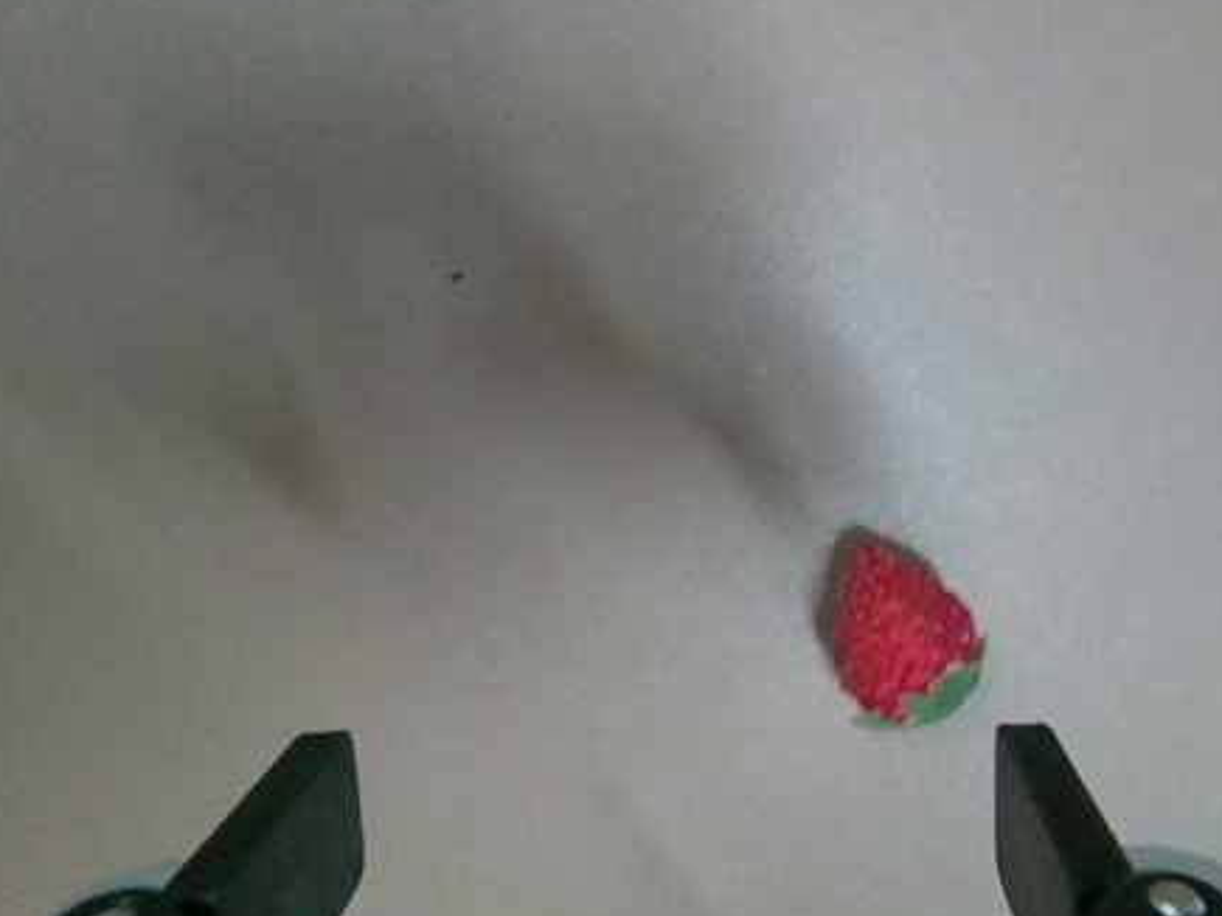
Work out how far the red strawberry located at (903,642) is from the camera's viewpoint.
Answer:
21.5 cm
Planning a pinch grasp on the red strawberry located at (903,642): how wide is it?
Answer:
3.0 cm
